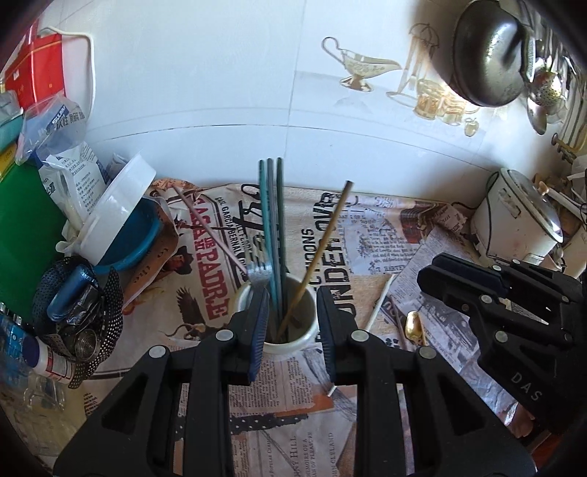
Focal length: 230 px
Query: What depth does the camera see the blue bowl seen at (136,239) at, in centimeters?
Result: 29.0 centimeters, roughly.
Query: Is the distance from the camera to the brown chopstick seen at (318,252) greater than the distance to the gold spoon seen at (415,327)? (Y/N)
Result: N.
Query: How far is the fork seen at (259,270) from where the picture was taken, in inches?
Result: 8.9 inches from the camera.
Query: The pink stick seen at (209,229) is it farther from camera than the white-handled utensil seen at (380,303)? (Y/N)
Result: Y.
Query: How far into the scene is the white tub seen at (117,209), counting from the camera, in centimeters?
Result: That's 21.1 centimeters.
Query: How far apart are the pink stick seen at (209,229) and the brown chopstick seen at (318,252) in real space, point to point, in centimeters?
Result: I'd say 23.4 centimeters.
